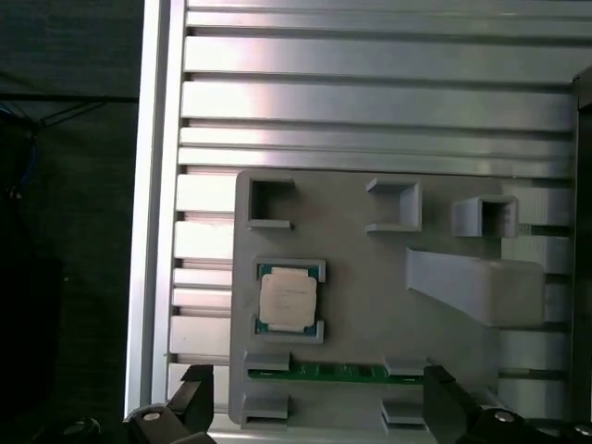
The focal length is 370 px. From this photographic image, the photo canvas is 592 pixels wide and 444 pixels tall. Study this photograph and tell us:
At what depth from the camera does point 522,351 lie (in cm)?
30.0

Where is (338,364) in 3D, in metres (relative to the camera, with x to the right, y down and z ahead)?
(0.035, 0.112, 0.294)

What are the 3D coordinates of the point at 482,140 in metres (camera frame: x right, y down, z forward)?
(0.158, -0.072, 0.305)

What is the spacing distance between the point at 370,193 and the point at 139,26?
48.32 inches

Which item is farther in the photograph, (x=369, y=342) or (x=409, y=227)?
(x=369, y=342)

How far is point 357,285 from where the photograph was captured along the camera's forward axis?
298 millimetres

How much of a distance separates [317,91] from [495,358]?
0.264 metres

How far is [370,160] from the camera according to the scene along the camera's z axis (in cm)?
30.7

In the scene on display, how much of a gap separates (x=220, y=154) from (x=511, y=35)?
0.871 ft

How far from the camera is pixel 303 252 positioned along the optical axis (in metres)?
0.300

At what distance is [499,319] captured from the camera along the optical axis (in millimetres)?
157

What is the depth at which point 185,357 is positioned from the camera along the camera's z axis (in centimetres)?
30.9

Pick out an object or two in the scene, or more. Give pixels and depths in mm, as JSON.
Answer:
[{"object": "cpu", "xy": [288, 298], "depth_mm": 284}, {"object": "grey fixture", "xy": [370, 306], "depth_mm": 297}]

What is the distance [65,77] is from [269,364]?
4.315 feet

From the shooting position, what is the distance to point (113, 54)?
1188 millimetres

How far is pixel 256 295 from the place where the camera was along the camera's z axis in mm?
297

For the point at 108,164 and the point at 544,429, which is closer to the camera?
the point at 544,429

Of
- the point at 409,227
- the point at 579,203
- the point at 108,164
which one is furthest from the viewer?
the point at 108,164
